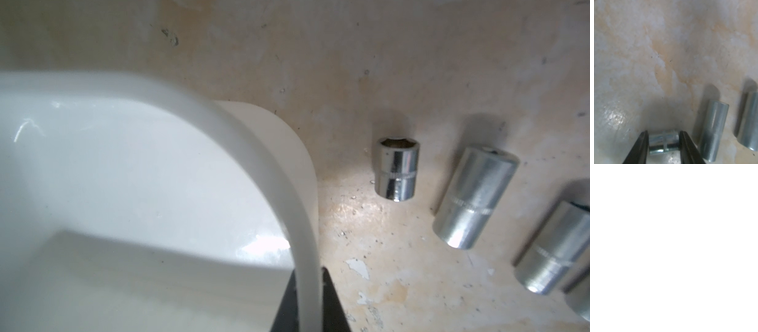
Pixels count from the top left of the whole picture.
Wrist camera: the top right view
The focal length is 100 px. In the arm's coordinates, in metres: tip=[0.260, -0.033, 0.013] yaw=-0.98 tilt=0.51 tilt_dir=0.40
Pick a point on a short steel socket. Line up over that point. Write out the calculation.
Short steel socket: at (663, 143)
Where the gripper would land: (666, 136)
Gap right in the picture ≈ -0.004 m
Gap up in the picture ≈ -0.002 m
Picture right, in the arm's axes = (cos(yaw), sin(yaw)) = (cos(-0.98), sin(-0.98)) = (0.557, -0.830)
Picture up, in the arm's axes = (-sin(yaw), cos(yaw)) = (0.830, 0.557)
Move = gap right × picture right + gap up × picture up = -0.004 × (0.557, -0.830) + (-0.002) × (0.830, 0.557) = (-0.004, 0.002) m
New position = tip + move = (0.260, -0.033) + (-0.004, 0.002) = (0.256, -0.031) m
Distance to move = √((-0.004)² + 0.002²) = 0.004 m
Lined up before moving (within 0.02 m)? 0.004 < 0.02, so yes
